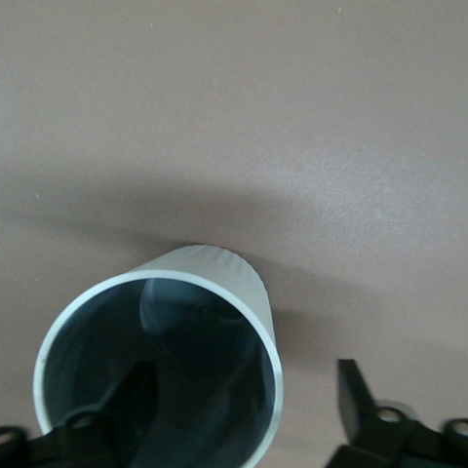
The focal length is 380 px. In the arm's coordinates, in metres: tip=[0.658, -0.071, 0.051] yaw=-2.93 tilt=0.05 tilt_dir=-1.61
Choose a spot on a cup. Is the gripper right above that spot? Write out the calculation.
Cup: pixel (214, 283)
Where the gripper would land: (250, 337)
Gap right in the image: about -0.010 m
Gap up in the image: about 0.045 m
Image right, in the arm's axes = (cos(yaw), sin(yaw)) = (cos(-2.93), sin(-2.93)) = (-0.978, -0.210)
Image up, in the arm's axes = (-sin(yaw), cos(yaw)) = (0.210, -0.978)
Move = gap right * image right + gap up * image up = -0.010 * (-0.978, -0.210) + 0.045 * (0.210, -0.978) = (0.019, -0.042) m
Target = tip + move = (0.658, -0.071) + (0.019, -0.042) = (0.677, -0.113) m
Length of the move = sqrt(0.019^2 + (-0.042)^2) = 0.046 m
Lined up (within 0.02 m)? 0.046 >= 0.02, so no
